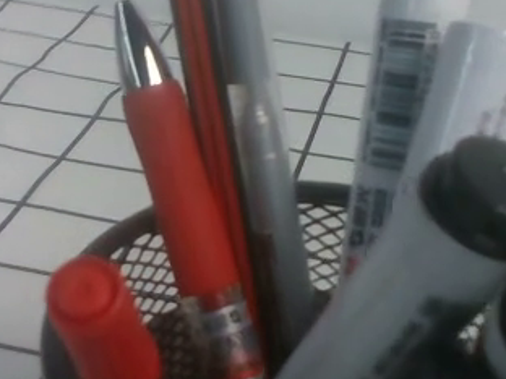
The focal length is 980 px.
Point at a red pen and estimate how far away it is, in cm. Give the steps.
Pixel: (192, 224)
Endpoints: (158, 220), (217, 202)
Size in pixels = √((217 − 158)² + (220 − 202)²) = 62 px
True size ≈ 1.1 cm
Distance = focal length × true size ÷ size in pixels = 980 × 1.1 ÷ 62 = 17.4 cm
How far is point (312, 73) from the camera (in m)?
0.517
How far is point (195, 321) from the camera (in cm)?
18.1
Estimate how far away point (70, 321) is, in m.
0.114
